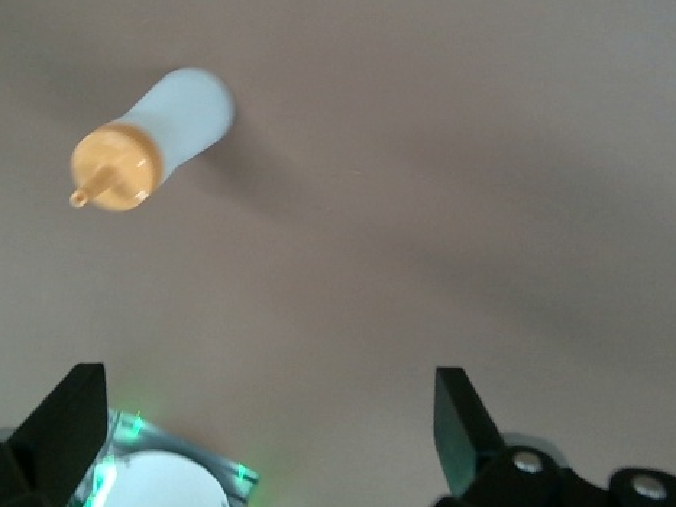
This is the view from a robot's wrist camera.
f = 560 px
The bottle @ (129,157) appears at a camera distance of 34.0 cm.
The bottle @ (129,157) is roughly 4.9 cm across.
